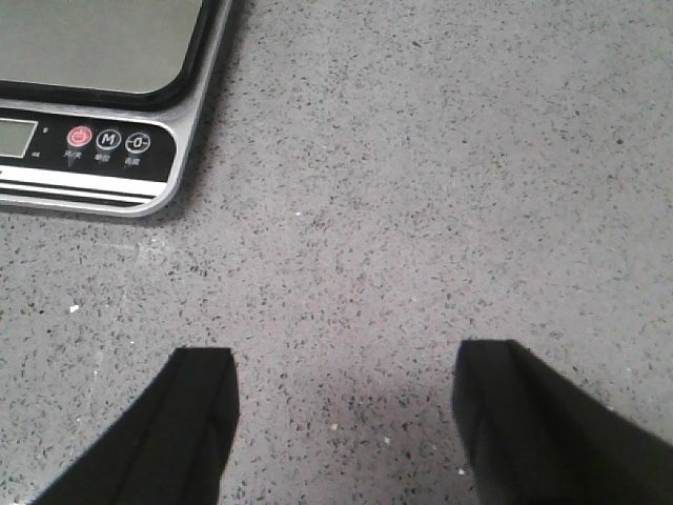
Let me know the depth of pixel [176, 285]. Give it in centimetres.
24.4 cm.
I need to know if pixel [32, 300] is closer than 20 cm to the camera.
No.
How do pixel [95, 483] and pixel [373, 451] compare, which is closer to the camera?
Pixel [95, 483].
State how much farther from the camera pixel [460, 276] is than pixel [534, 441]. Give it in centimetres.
16.9 cm.
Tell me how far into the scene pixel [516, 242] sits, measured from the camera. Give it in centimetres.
25.8 cm.
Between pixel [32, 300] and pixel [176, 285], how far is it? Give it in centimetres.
6.5 cm.
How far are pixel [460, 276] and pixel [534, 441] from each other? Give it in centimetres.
17.2 cm.
